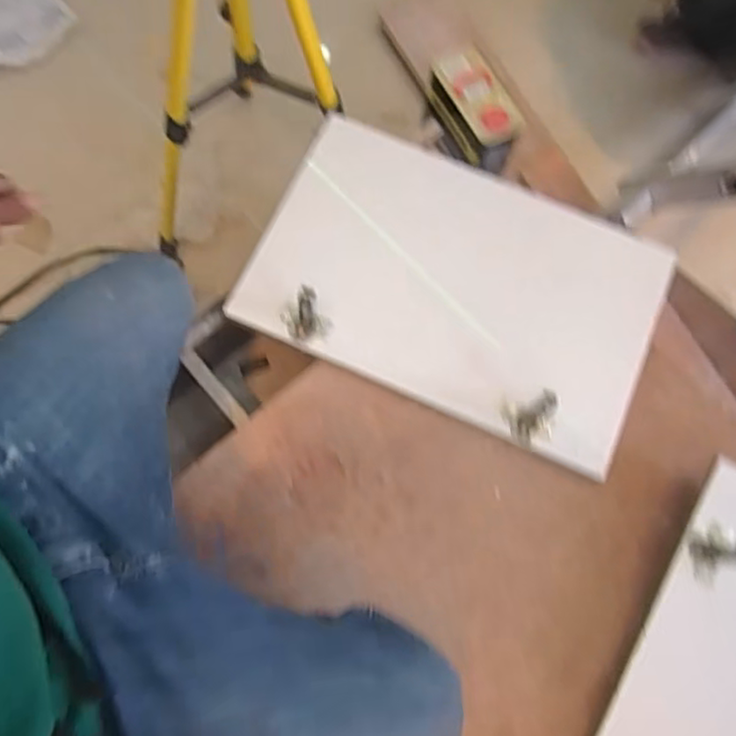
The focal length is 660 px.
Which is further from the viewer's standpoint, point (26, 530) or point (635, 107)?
point (635, 107)

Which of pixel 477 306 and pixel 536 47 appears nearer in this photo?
pixel 477 306

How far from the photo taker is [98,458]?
50.3 cm

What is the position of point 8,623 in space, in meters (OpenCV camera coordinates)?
(-0.206, 0.146, 0.364)

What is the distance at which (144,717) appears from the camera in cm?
41.2

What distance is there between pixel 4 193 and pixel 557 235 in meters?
0.631

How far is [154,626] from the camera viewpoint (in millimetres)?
433

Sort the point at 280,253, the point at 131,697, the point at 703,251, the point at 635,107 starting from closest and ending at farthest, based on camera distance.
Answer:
1. the point at 131,697
2. the point at 280,253
3. the point at 703,251
4. the point at 635,107

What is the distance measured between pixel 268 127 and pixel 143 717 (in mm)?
1057

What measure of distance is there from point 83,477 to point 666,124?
131.9 centimetres

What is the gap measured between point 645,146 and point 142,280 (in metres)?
1.139

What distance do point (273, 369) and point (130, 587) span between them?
1.763ft

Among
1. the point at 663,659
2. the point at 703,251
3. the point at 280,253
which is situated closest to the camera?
the point at 663,659

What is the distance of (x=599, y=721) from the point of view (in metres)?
0.690

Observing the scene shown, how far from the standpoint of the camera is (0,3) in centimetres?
130.2

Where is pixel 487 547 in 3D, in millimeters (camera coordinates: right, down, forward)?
(136, 205, 746)

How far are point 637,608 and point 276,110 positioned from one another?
1007 millimetres

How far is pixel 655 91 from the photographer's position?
4.434 feet

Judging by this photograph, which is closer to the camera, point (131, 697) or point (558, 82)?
point (131, 697)

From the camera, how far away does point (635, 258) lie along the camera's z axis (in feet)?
2.836

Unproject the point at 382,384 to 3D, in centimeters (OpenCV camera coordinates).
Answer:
(1.8, 2.1, 79.5)

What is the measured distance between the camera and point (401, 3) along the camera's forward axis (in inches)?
55.76

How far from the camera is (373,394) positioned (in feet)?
2.596
